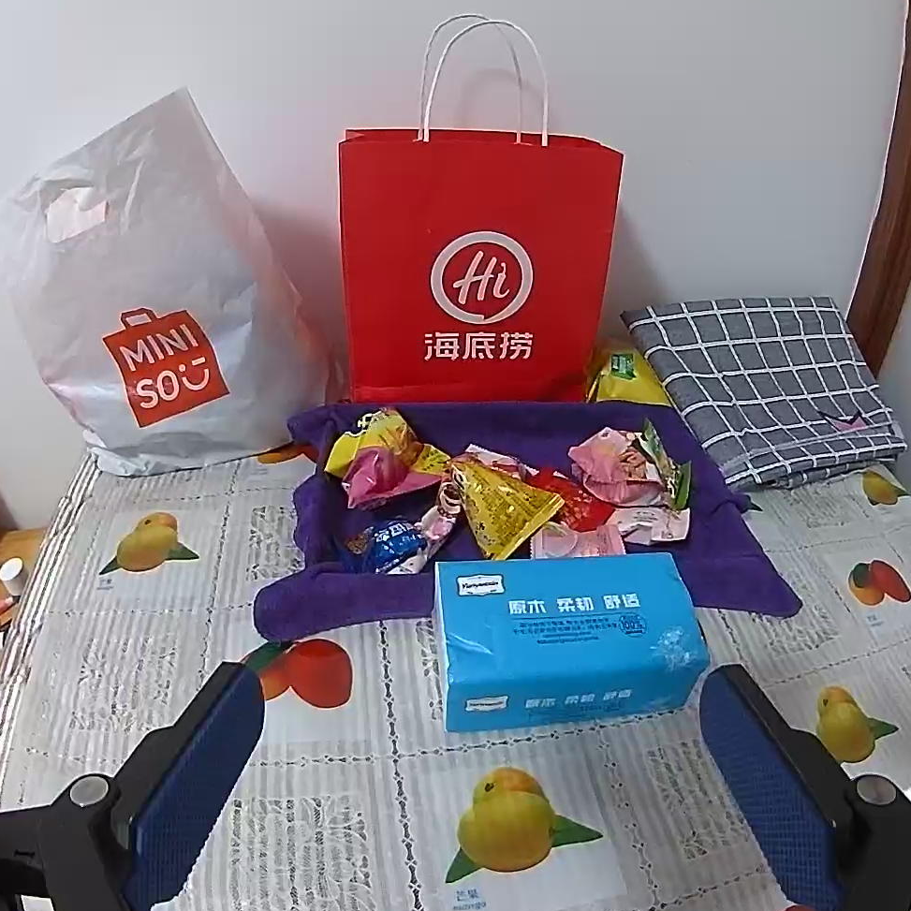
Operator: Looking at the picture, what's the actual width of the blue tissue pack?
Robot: Roughly 99 mm.
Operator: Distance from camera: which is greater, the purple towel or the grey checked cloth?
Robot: The grey checked cloth.
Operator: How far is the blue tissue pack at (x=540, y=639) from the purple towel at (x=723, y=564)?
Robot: Roughly 167 mm.
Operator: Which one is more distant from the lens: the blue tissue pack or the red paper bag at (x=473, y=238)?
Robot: The red paper bag.
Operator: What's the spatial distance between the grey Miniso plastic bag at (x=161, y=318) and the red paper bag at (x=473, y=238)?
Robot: Roughly 253 mm.
